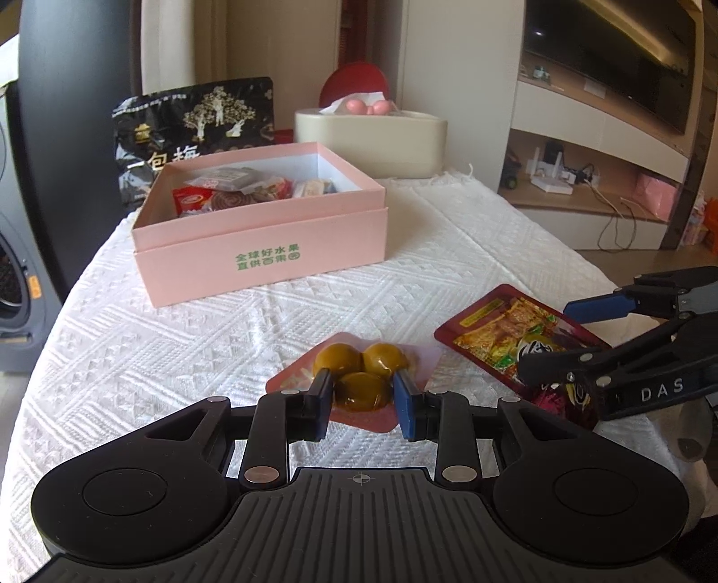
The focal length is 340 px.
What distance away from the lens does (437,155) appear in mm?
485

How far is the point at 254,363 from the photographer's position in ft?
0.64

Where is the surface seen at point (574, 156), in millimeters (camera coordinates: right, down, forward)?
(1197, -784, 1477)

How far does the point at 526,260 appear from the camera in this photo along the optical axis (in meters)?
0.31

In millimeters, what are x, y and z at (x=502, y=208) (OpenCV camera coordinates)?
(200, -123, 430)

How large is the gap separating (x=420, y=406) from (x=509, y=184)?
4.913 ft

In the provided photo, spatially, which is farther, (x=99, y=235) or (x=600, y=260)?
(x=600, y=260)

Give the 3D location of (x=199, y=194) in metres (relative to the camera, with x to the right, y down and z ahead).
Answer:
(-0.161, -0.103, 0.301)

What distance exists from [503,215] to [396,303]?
252mm

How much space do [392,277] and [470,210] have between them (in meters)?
0.20

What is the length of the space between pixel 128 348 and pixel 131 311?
1.74 inches

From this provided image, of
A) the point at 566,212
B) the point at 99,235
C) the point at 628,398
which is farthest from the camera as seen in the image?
the point at 566,212

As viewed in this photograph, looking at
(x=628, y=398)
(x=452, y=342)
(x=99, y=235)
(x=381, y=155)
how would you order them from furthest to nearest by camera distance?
(x=99, y=235) → (x=381, y=155) → (x=452, y=342) → (x=628, y=398)

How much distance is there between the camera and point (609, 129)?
108.6cm

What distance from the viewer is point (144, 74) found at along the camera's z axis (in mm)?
361

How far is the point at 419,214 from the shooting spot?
383 mm

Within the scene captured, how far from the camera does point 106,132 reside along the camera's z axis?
0.44 meters

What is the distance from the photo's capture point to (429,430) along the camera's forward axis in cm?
10.0

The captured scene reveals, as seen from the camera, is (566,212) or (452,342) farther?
(566,212)

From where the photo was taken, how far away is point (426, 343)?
21.7 centimetres

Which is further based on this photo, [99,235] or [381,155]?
[99,235]

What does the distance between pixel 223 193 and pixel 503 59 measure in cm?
110.6

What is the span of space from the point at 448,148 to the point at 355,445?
3.632 ft
